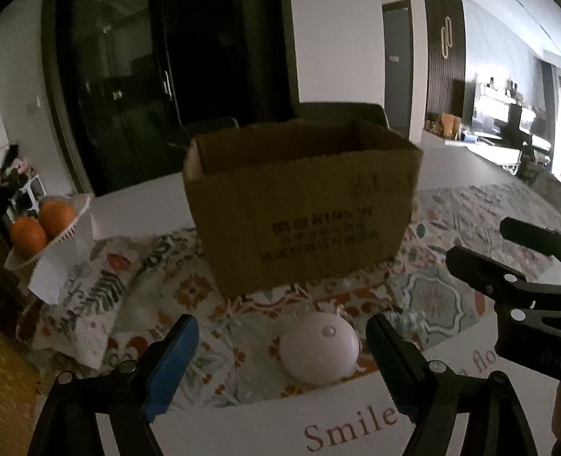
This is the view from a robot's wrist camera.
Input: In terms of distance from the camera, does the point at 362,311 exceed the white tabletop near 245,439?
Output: yep
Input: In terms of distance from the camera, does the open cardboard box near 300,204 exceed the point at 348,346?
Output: yep
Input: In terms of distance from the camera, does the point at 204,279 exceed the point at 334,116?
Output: nope
